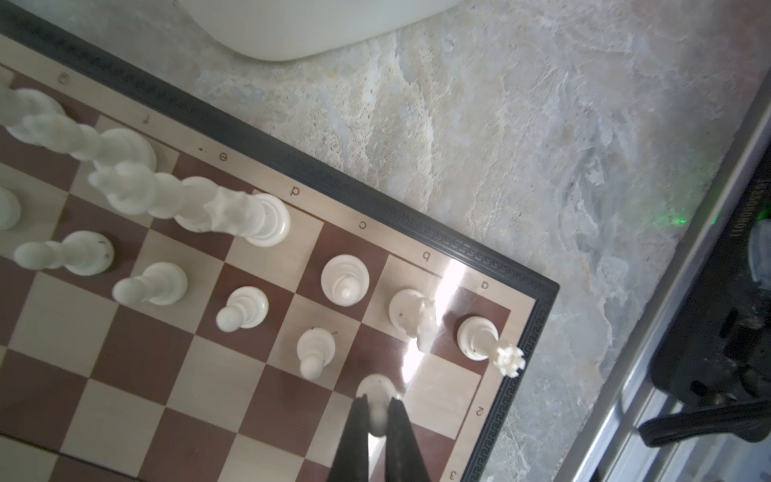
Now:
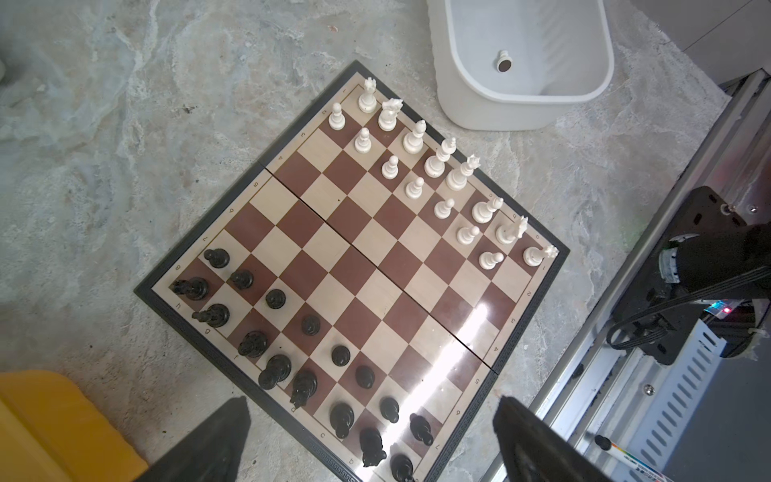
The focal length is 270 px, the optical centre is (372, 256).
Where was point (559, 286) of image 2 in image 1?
[544, 351]
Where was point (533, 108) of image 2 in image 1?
out of view
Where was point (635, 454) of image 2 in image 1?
out of view
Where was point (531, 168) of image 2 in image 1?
[459, 112]
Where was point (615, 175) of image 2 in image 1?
[652, 65]
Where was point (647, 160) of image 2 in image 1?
[725, 1]
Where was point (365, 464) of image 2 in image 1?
out of view
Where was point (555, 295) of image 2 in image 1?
[538, 369]
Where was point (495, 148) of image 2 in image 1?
[366, 86]
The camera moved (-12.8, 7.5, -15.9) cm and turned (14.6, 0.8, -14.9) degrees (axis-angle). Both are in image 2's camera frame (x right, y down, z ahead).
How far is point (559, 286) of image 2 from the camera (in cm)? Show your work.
In image 1: (544, 351)
Lens distortion: small
With the camera's turn undone = (544, 351) rotated by (-14.6, -0.8, 14.9) degrees = (522, 486)
Disparity in y = 486 - 286 = 200 px
Pixels from centre = 486 - 256 = 230 px
Depth = (focal length * move down - pixels from centre * move ahead) / disparity = (270 * 7.5 - 230 * (-15.9)) / 200 = (2025 - (-3657)) / 200 = 5682 / 200 = 28.4 cm
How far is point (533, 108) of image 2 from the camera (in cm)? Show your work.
In image 1: out of view, so can't triangulate
Depth by eye: about 25.2 cm
